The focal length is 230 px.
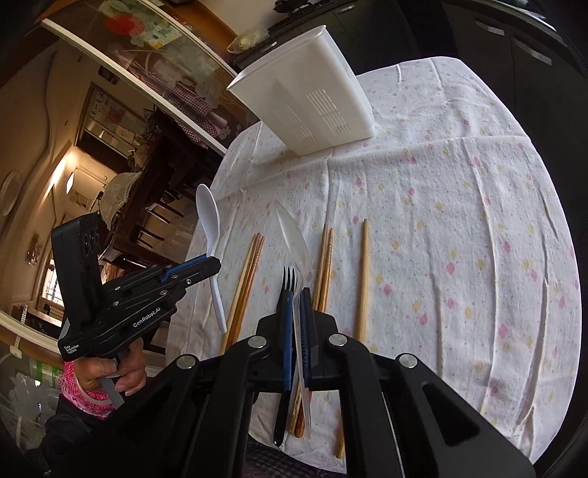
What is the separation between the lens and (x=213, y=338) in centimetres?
29.1

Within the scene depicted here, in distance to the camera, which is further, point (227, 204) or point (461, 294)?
point (227, 204)

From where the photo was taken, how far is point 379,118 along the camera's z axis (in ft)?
0.913

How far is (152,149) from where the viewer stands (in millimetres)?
1790

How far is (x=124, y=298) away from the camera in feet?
0.506

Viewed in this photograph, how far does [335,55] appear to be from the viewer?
17.7cm

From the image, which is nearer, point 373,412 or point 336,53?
point 373,412

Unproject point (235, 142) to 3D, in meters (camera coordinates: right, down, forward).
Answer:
(-0.154, -0.269, 0.555)

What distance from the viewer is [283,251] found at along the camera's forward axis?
0.925ft

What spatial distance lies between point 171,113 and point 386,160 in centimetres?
115.1

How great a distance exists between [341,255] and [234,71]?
186.2 cm

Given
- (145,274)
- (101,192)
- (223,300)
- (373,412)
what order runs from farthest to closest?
(101,192) > (223,300) > (145,274) > (373,412)

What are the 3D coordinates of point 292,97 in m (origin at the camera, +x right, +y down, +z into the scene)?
(0.000, -0.177, 0.237)

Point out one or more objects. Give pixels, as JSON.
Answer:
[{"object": "clear spoon", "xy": [292, 230]}]

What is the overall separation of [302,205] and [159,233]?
10.449 feet

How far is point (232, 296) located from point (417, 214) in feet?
0.831

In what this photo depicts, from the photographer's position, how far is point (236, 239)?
1.151 feet

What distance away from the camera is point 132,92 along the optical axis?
1912 mm
